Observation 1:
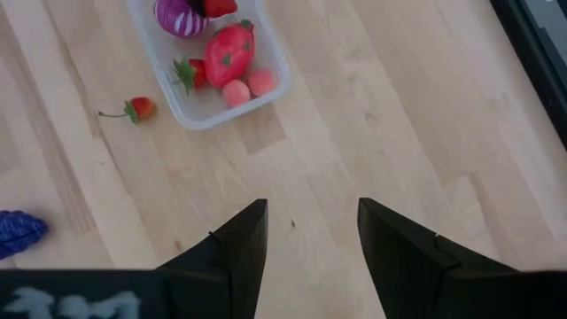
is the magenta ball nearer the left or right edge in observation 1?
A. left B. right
A
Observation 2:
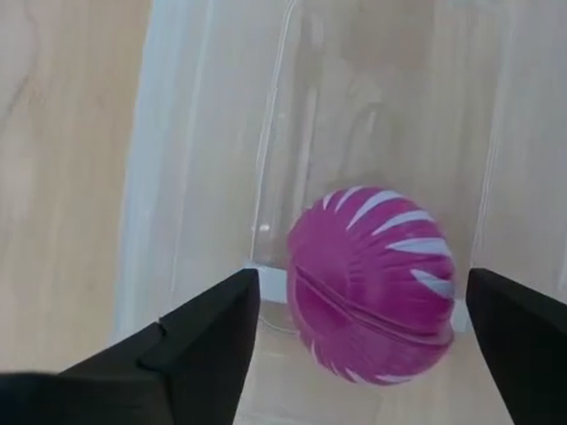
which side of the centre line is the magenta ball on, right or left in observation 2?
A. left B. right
B
